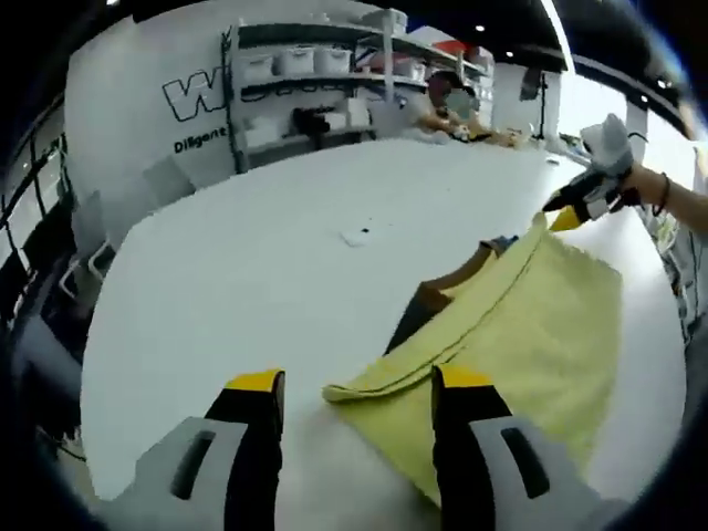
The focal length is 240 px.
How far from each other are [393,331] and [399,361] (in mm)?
24

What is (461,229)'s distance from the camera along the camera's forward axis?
302mm

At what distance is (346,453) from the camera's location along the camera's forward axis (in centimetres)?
10.5

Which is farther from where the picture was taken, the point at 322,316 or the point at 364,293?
the point at 364,293

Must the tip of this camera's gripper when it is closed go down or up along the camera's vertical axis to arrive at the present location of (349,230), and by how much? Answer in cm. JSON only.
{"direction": "up", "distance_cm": 8.4}

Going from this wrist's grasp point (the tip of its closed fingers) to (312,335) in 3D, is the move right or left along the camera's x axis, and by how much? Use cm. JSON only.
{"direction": "left", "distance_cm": 2.8}

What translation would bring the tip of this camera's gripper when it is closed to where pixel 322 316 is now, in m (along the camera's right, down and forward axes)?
(-0.023, -0.015, 0.034)

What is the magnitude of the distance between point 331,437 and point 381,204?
240mm

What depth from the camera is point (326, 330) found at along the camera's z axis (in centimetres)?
15.3

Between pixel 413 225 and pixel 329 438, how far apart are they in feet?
0.754

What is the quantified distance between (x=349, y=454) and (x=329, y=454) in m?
0.012

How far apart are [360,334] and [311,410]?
0.207 feet

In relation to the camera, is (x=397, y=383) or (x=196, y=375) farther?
(x=397, y=383)

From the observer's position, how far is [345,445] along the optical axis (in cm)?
10.8

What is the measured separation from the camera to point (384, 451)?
0.356 feet

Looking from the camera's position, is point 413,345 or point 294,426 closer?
point 294,426

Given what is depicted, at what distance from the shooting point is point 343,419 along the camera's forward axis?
118 millimetres

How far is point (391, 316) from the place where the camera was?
176 mm

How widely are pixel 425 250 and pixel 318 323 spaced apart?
14.4 centimetres

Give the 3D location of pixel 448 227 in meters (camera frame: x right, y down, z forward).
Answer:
(0.119, -0.051, 0.293)

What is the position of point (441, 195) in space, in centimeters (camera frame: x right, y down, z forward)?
(13.4, -11.3, 35.1)

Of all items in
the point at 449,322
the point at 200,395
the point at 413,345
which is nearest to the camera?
the point at 200,395

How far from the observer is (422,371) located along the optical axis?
0.149m

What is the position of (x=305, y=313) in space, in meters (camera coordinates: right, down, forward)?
(-0.037, 0.033, 0.156)

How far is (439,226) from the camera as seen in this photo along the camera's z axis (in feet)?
0.938

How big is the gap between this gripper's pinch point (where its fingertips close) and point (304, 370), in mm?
34

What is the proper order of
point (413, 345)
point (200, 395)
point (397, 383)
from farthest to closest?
1. point (413, 345)
2. point (397, 383)
3. point (200, 395)
